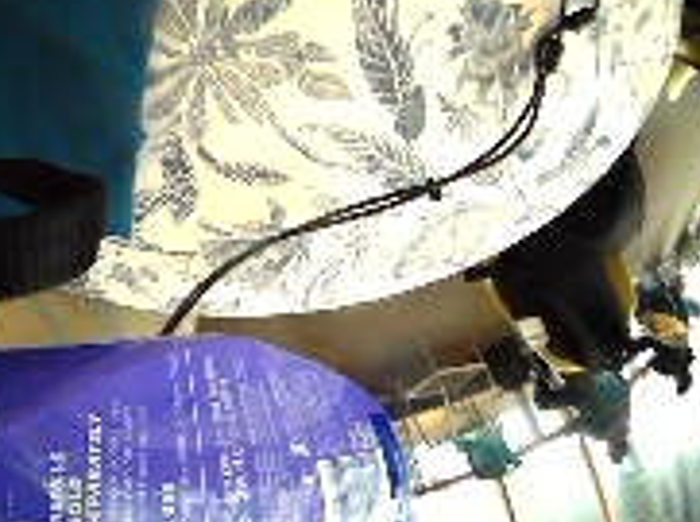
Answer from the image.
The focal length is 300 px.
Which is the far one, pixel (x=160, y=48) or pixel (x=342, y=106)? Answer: pixel (x=342, y=106)
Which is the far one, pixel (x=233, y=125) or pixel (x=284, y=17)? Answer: pixel (x=233, y=125)
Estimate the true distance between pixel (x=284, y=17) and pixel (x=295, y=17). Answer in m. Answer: 0.006m
